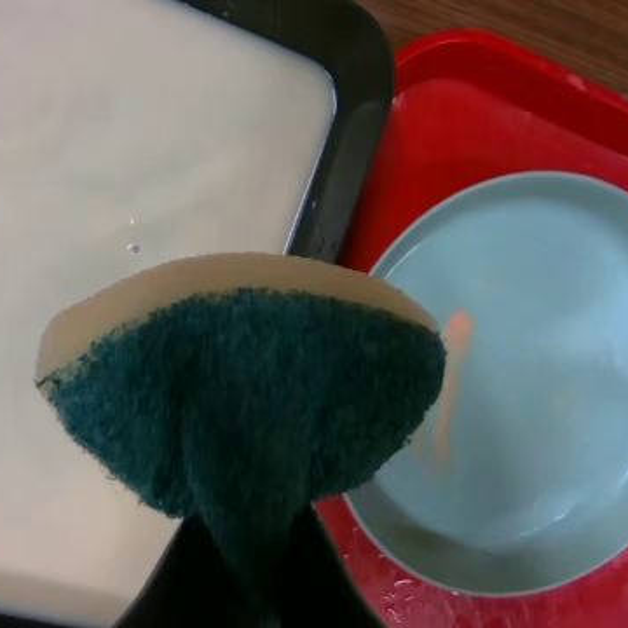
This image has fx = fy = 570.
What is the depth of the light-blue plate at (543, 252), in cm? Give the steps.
Real size ≈ 19.0 cm
Edges: (514, 593), (560, 173)
Size in the image = √((560 − 514)² + (593 − 173)²) = 423 px
Distance = focal length × real size / size in the image = 570 × 19.0 / 423 = 25.6 cm
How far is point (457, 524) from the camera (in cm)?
26.2
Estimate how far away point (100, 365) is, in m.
0.074
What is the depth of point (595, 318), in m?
0.260
